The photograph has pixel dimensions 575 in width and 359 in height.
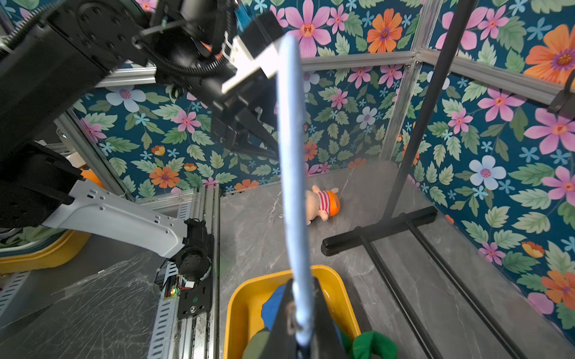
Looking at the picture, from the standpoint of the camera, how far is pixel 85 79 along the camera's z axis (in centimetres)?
22.4

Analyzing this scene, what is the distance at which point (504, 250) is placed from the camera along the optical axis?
1.722 ft

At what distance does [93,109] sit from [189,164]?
27.1 cm

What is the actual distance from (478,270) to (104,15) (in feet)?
2.758

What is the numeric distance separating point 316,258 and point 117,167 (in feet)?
2.234

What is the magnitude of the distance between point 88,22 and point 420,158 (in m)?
0.854

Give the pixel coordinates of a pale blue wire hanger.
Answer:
[291, 156]

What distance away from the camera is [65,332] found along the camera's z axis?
1.443 ft

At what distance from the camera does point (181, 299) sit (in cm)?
48.0

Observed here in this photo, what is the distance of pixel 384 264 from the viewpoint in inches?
21.30

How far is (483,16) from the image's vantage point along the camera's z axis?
48.6cm

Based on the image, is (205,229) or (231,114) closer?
(231,114)

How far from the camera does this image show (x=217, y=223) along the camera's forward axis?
0.653 metres

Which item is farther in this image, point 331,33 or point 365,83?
point 365,83

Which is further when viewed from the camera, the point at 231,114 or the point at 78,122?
the point at 78,122

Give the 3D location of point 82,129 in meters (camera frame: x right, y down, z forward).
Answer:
(-0.597, -0.116, 0.558)

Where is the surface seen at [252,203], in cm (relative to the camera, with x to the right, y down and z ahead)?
(-16.0, 9.5, 71.8)

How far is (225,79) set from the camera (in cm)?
25.3
